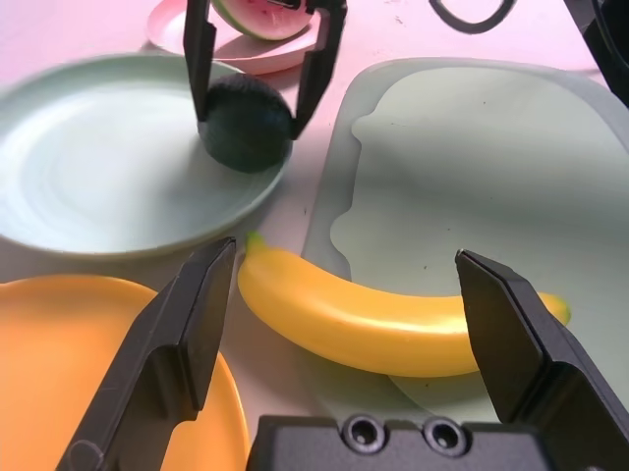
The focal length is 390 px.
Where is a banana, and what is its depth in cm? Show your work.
Pixel: (393, 324)
Opposite edges: (343, 363), (367, 287)
Size in pixels = √((367 − 343)² + (363 − 287)²) = 80 px
Physical size ≈ 3.3 cm
Depth = focal length × physical size ÷ size in pixels = 390 × 3.3 ÷ 80 = 16.1 cm
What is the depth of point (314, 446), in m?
0.057
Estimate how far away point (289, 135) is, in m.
0.237
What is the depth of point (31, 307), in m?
0.193
